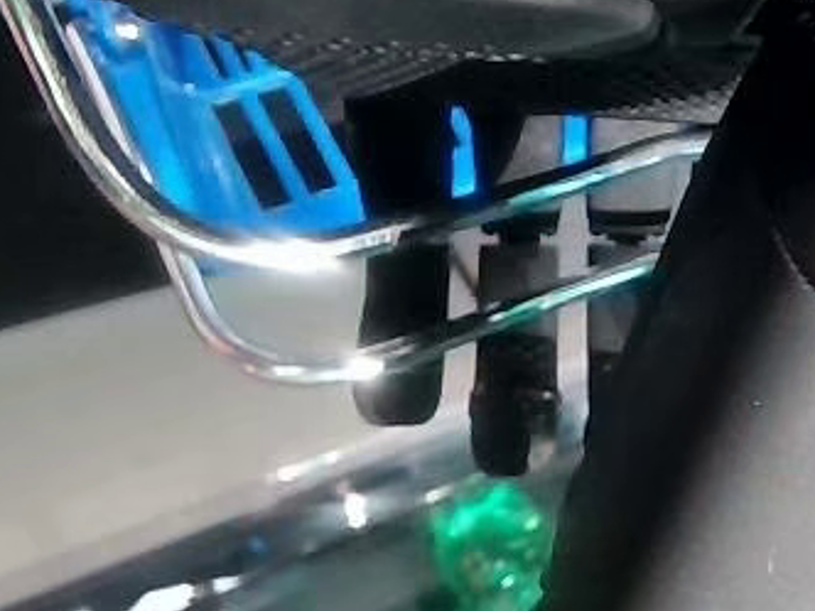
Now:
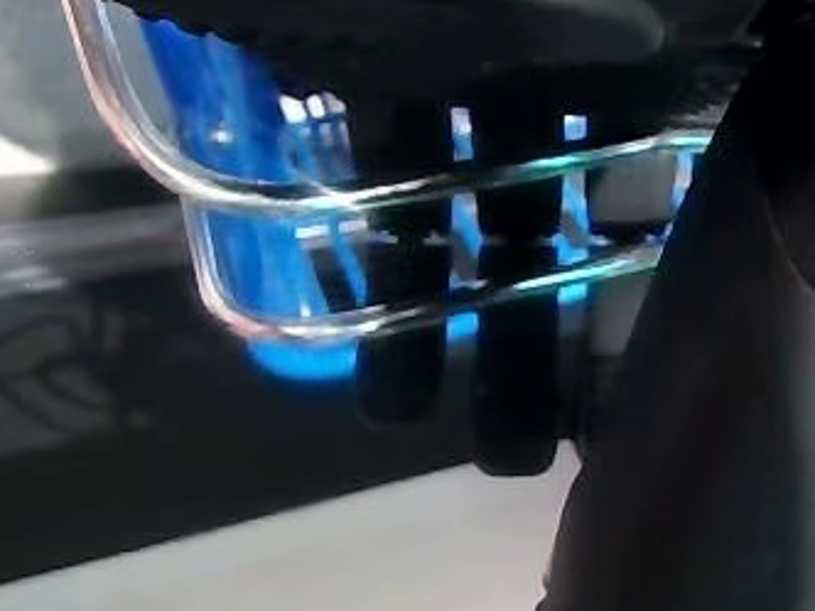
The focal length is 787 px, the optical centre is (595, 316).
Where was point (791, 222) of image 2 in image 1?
on the gripper
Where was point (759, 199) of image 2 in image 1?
on the gripper
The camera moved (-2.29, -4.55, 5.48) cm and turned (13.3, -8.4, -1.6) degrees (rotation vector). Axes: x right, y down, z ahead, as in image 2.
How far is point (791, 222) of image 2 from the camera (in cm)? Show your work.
Same point in image 1: it moves with the camera, so can't triangulate
Depth ≈ 6.8 cm
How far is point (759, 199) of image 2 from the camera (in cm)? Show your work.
Same point in image 1: it moves with the camera, so can't triangulate
Depth ≈ 7.0 cm
